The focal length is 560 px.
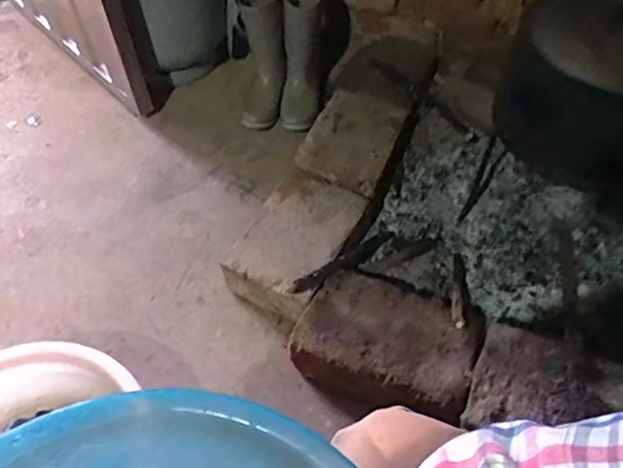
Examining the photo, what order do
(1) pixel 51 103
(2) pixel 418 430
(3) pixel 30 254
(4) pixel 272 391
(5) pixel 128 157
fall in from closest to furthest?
(2) pixel 418 430 < (4) pixel 272 391 < (3) pixel 30 254 < (5) pixel 128 157 < (1) pixel 51 103

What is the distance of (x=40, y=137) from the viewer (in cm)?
136.3

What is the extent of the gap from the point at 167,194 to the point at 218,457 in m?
0.85

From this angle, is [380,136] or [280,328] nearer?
[280,328]

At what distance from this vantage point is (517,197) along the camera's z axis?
1.13 m

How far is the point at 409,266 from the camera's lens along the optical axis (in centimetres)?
108.0

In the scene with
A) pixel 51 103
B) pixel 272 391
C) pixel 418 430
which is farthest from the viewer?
pixel 51 103

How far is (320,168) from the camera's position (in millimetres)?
1138

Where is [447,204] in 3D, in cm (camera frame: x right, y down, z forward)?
(28.6, -6.2, 118.3)

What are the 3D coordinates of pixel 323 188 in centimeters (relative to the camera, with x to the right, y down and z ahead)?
(2.4, -8.7, 108.6)

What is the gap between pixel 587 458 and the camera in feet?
0.80

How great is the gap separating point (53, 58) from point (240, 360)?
1.16m

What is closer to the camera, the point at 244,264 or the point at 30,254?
the point at 244,264

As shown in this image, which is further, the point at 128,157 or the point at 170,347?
the point at 128,157

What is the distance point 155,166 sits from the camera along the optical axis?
1.30m

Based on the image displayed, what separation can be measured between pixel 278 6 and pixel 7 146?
2.389 ft

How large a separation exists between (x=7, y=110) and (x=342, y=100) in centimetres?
86.8

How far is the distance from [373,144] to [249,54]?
56.9 centimetres

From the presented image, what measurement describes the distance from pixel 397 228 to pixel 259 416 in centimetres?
78.4

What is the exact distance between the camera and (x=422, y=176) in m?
1.25

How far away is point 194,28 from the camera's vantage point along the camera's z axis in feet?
4.78

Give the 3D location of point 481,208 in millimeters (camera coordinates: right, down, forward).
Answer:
(341, -51, 1133)

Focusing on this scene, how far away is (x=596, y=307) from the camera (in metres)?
0.99
